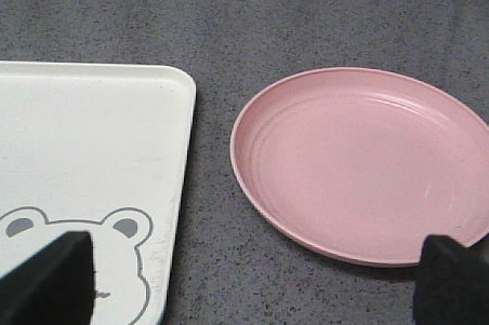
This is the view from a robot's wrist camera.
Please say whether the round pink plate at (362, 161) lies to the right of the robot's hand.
yep

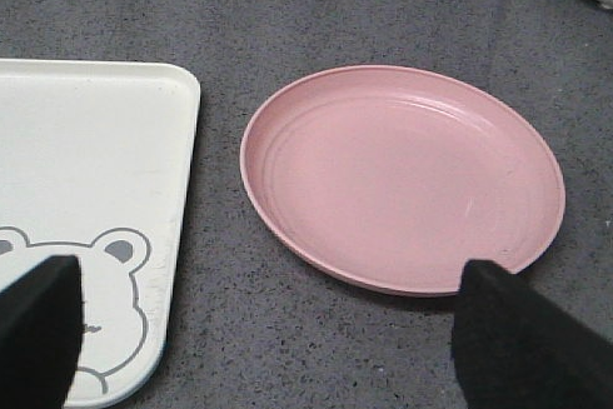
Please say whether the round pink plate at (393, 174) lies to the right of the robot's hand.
yep

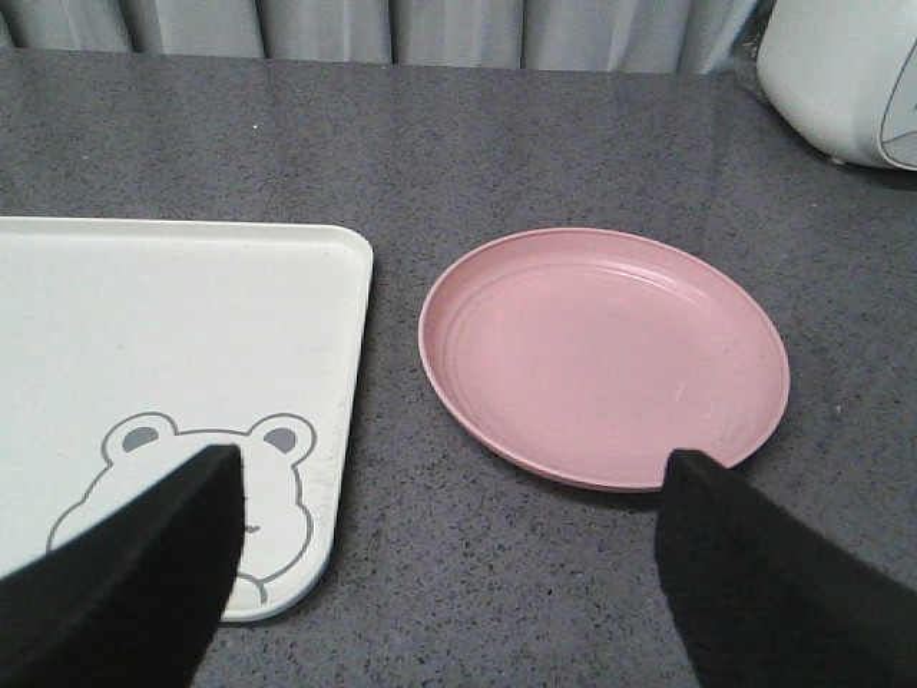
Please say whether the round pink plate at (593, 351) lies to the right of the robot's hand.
yep

